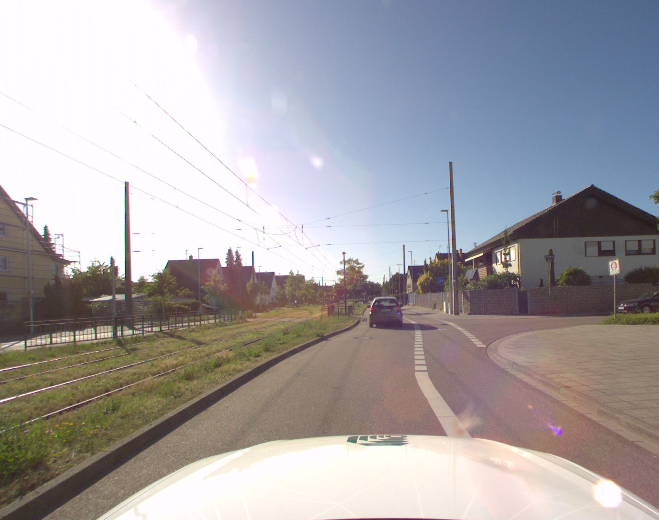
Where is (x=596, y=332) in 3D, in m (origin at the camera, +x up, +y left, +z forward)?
(-2.46, -9.22, 11.50)

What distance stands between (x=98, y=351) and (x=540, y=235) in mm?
29198

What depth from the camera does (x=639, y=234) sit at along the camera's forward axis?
2718 cm

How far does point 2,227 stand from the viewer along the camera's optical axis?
35.1m

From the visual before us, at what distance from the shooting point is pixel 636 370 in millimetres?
5693

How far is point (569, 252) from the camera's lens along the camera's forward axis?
2764 centimetres

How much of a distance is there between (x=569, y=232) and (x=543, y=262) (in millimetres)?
3150

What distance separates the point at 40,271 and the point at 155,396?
37729 millimetres

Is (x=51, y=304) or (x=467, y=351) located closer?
(x=467, y=351)

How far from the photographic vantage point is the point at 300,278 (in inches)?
2284

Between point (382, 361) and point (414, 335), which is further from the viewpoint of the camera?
point (414, 335)

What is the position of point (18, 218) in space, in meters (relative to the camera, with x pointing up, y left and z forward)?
(3.20, 25.58, 34.55)

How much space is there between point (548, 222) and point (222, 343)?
2672cm

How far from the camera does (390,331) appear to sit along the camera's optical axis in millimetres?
15572

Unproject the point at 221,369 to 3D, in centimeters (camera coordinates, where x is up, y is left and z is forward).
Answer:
(-222, 214, 763)

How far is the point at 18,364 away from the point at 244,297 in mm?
57989

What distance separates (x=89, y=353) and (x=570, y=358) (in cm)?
1417

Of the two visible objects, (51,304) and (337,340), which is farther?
(51,304)

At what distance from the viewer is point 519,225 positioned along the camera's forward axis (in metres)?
33.7

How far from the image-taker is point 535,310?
23.3 m

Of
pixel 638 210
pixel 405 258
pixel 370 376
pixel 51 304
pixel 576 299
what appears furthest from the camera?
pixel 405 258

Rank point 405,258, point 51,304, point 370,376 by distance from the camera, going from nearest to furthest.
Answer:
point 370,376 < point 51,304 < point 405,258

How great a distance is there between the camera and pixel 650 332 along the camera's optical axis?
1036 cm
